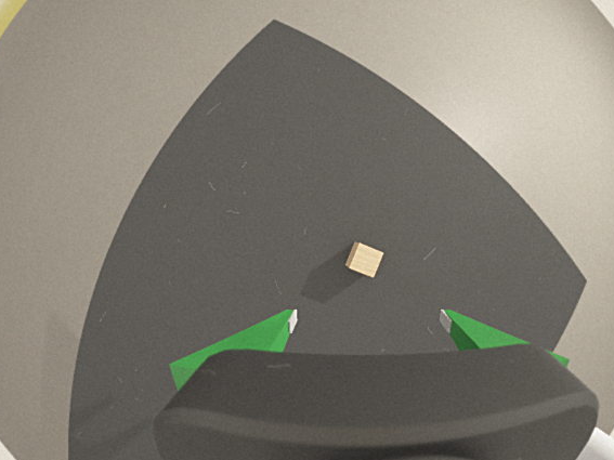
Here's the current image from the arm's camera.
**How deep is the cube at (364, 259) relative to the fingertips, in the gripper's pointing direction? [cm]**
approx. 11.5 centimetres

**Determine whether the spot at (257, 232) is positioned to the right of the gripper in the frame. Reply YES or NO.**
NO

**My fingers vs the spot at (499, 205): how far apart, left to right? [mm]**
174 millimetres right

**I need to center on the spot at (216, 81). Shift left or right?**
left

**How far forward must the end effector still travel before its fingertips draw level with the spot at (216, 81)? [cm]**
approx. 13.7 centimetres

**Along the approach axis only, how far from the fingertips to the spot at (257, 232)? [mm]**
approx. 126 millimetres

